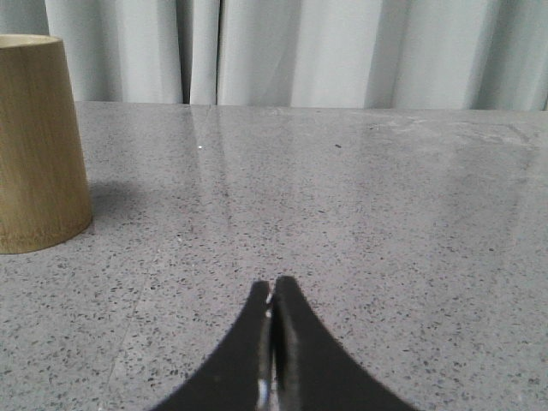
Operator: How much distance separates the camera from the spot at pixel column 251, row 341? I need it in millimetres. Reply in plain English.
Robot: The depth of the spot at pixel column 251, row 341 is 81 mm.
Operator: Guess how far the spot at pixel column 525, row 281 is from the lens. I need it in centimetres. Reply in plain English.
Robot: The spot at pixel column 525, row 281 appears at a camera distance of 26.9 cm.
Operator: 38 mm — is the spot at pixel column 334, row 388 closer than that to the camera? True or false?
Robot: false
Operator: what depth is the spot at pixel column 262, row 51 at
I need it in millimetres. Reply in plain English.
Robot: The estimated depth of the spot at pixel column 262, row 51 from the camera is 646 mm.
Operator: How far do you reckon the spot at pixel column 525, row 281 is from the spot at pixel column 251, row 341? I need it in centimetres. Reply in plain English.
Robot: The 3D distance between the spot at pixel column 525, row 281 and the spot at pixel column 251, row 341 comes to 25.2 cm.
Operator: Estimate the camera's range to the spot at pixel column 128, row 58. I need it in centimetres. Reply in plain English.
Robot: The distance from the camera to the spot at pixel column 128, row 58 is 64.2 cm.
